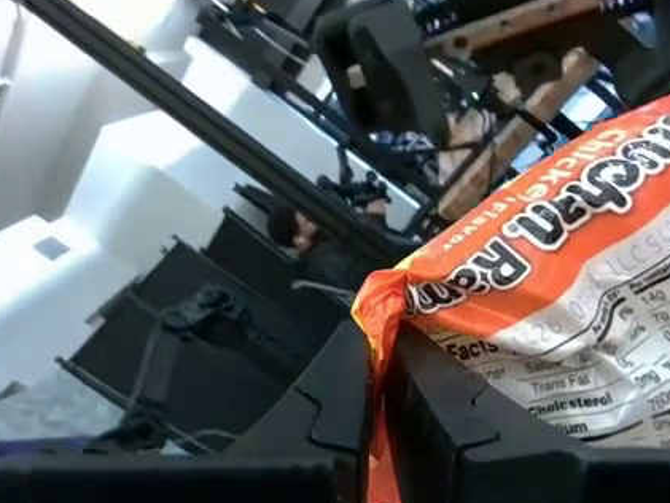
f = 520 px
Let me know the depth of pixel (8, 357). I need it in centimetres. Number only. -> 360.5
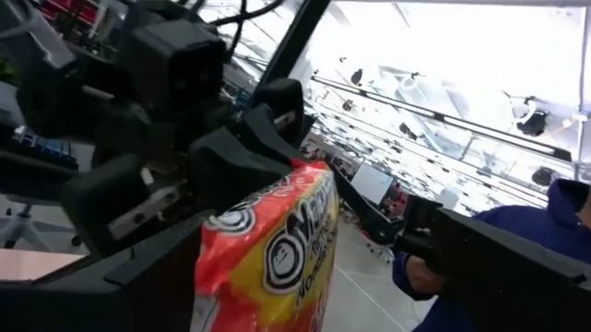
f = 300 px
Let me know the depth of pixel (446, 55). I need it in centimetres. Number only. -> 408.8
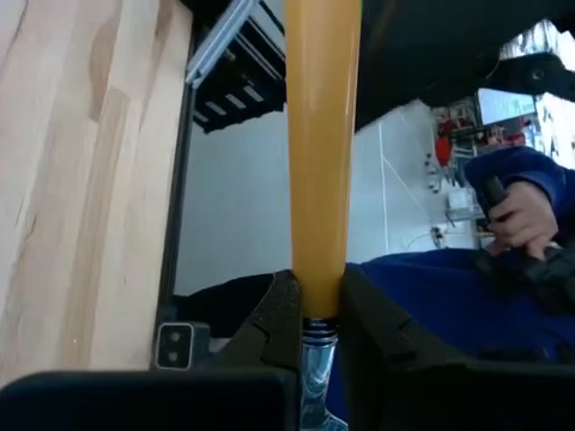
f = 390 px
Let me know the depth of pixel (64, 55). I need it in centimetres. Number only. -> 34.7
